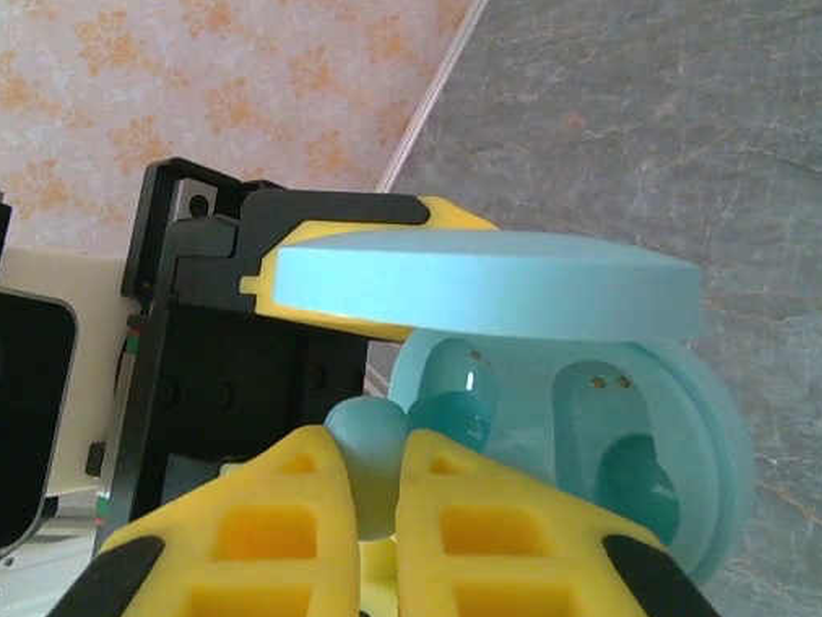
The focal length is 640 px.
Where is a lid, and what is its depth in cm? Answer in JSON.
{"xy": [480, 281], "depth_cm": 6.4}
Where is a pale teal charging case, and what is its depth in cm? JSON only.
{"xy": [556, 330], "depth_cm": 6.3}
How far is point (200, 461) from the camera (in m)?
0.125
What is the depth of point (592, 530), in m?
0.064
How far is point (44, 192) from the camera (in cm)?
56.3
